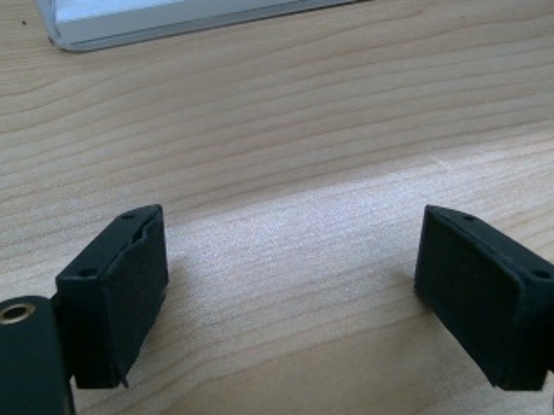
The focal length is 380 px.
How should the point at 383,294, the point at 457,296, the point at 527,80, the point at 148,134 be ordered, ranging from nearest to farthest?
1. the point at 457,296
2. the point at 383,294
3. the point at 148,134
4. the point at 527,80

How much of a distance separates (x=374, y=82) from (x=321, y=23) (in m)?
0.040

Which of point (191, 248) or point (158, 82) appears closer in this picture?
point (191, 248)

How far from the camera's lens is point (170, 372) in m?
0.092

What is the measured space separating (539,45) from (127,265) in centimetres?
18.2

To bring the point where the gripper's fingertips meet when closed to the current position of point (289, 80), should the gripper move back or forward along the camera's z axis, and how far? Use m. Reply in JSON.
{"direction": "forward", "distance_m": 0.031}

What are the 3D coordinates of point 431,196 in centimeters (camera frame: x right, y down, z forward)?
(4.9, -0.4, 12.2)

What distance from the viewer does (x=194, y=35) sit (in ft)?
0.512

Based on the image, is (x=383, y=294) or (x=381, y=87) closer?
(x=383, y=294)

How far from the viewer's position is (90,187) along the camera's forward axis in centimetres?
11.8

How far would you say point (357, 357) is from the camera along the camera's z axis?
0.317 ft

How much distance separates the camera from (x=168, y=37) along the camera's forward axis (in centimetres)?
15.5

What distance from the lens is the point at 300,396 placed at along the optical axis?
9.1 cm

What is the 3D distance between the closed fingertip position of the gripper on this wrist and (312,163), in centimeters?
2.7

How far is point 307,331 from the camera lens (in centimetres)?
9.9

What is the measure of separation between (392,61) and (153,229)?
0.393 feet

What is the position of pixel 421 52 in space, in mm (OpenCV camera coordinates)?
(58, -63, 156)

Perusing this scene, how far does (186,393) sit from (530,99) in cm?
15.5

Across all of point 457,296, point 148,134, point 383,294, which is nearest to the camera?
point 457,296

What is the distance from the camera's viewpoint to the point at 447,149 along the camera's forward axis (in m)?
0.131

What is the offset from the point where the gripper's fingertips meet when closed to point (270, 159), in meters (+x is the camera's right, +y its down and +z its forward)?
(-0.005, -0.023, 0.012)

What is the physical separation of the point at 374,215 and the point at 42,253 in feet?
0.328

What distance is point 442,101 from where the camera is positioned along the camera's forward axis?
0.468 ft

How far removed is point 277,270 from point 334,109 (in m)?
0.065

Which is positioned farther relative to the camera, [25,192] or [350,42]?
[350,42]

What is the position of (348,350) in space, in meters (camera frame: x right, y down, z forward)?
(0.018, 0.037, 0.097)

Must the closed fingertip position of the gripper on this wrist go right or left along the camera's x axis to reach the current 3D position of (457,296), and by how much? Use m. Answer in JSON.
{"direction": "right", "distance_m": 0.033}
